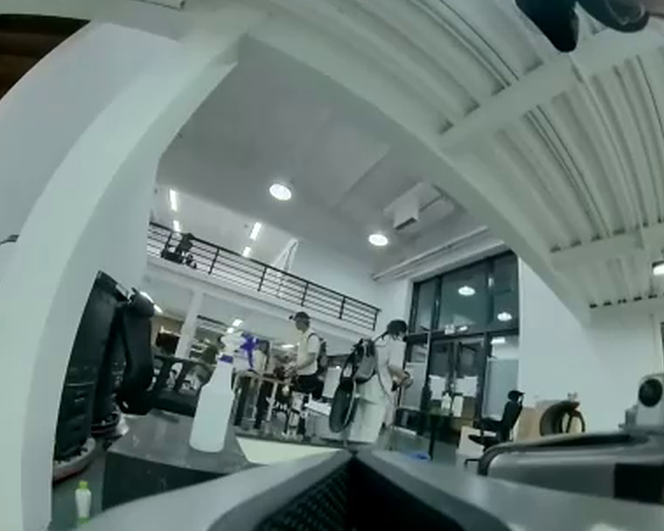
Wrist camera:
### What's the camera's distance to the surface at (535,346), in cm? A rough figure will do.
That's 341 cm.

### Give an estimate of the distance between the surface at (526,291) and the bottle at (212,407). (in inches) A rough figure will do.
Somewhere around 198 in.

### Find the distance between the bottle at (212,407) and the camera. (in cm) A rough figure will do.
Estimated at 49 cm.

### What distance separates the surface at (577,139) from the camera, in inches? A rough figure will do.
I'd say 50 in.

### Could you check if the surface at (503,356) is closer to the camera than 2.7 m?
No

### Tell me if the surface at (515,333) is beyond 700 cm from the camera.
No

